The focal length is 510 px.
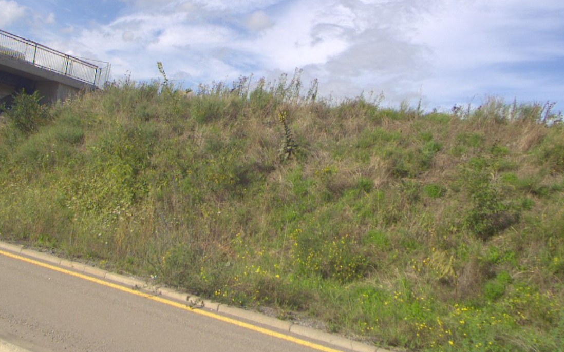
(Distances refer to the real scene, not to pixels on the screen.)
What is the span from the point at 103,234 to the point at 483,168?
7902 millimetres

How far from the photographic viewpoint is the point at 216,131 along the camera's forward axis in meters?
15.6

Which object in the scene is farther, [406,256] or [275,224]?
[275,224]

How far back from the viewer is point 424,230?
982 cm

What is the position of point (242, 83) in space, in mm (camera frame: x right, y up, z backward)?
(-1489, 3227, -18485)

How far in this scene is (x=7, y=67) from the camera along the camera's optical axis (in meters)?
29.2

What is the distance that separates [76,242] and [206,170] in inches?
151

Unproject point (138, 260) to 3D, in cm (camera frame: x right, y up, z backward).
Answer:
(-228, -130, -784)

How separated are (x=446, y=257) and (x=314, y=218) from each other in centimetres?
294

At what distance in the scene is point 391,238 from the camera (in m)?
9.47

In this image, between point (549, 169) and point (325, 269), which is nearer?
point (325, 269)

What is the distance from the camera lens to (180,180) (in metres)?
11.9

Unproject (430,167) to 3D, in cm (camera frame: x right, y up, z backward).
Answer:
(345, 18, -1240)

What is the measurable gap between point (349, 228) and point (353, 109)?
667cm

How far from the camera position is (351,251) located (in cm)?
910

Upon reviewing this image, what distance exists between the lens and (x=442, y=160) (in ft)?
38.8

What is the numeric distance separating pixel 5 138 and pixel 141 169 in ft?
31.4

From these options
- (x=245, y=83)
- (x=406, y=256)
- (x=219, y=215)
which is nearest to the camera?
(x=406, y=256)

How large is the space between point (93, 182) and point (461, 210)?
860cm

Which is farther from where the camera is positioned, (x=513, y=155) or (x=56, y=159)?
(x=56, y=159)

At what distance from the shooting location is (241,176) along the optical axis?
500 inches

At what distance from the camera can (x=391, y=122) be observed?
15010mm

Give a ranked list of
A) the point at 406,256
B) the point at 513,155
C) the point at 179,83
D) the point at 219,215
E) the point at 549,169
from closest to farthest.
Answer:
the point at 406,256 < the point at 219,215 < the point at 549,169 < the point at 513,155 < the point at 179,83
